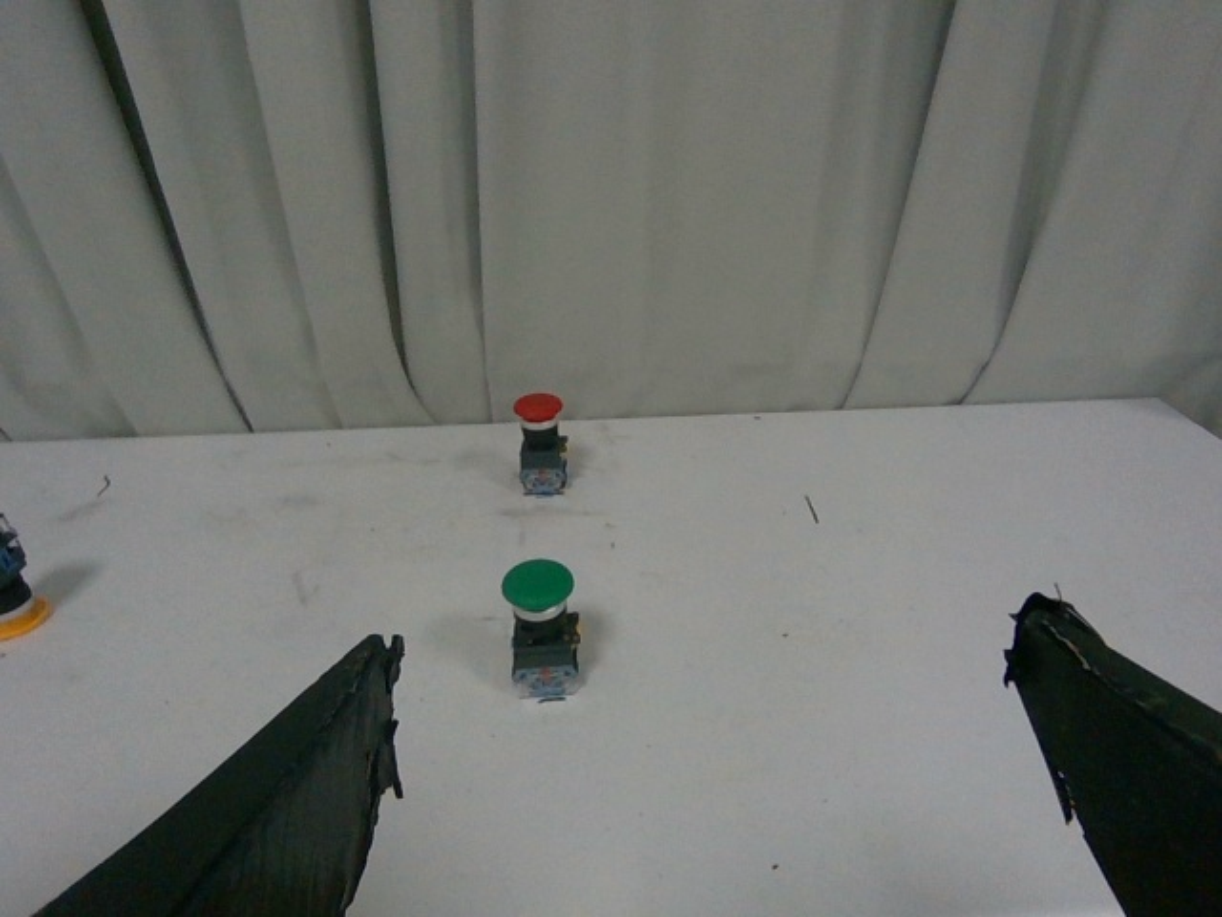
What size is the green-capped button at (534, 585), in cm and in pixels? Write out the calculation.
True span ≈ 3.6 cm
Endpoints: (505, 596), (570, 574)
Apparent span = √((570 − 505)² + (596 − 574)²) = 69 px
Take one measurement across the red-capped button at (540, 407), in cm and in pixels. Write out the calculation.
True span ≈ 3.6 cm
Endpoints: (514, 407), (562, 407)
Apparent span = 562 − 514 = 48 px
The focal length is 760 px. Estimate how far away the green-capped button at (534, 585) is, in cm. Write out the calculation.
Depth = focal length × true span / apparent span = 760 × 3.6 / 69 = 39.7 cm
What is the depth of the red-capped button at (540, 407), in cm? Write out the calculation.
Depth = focal length × true span / apparent span = 760 × 3.6 / 48 = 57.0 cm
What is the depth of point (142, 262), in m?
0.604
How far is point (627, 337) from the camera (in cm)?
66.2
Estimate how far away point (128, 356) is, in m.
0.654
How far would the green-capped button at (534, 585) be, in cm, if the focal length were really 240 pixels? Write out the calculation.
Depth = focal length × true span / apparent span = 240 × 3.6 / 69 = 12.5 cm
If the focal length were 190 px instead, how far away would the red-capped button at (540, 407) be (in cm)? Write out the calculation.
Depth = focal length × true span / apparent span = 190 × 3.6 / 48 = 14.2 cm
